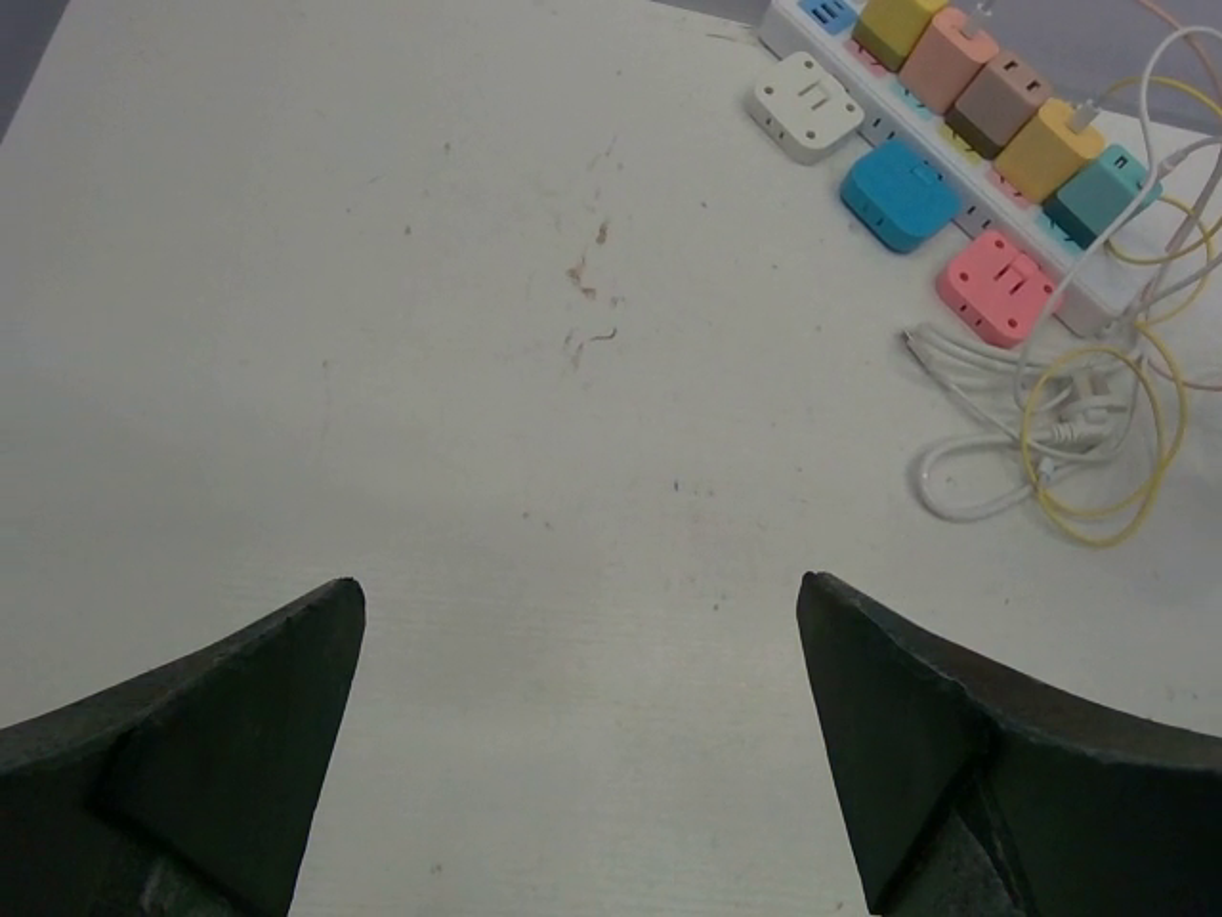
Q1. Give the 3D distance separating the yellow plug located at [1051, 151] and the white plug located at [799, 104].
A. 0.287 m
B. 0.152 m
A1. B.

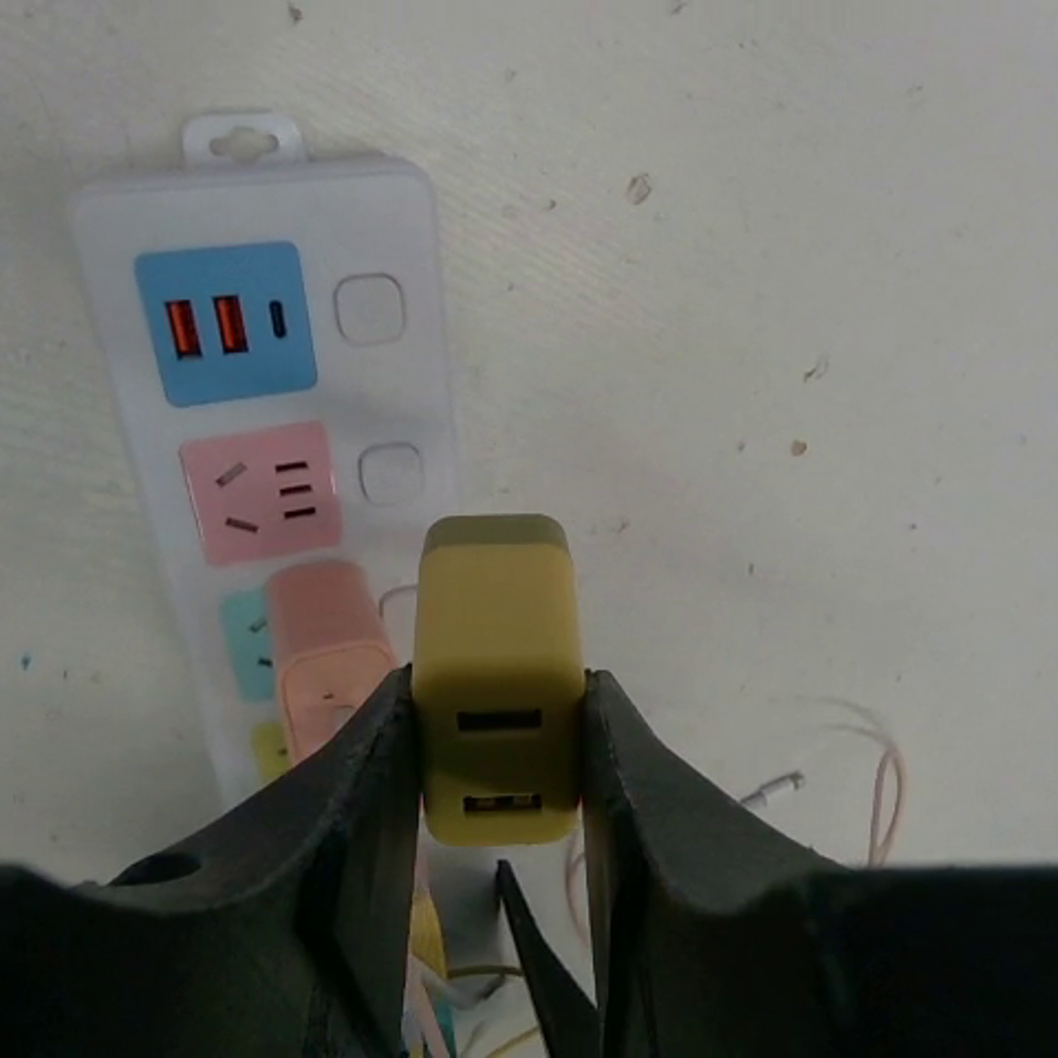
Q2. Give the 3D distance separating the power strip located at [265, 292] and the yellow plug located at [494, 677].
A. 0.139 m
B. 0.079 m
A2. A.

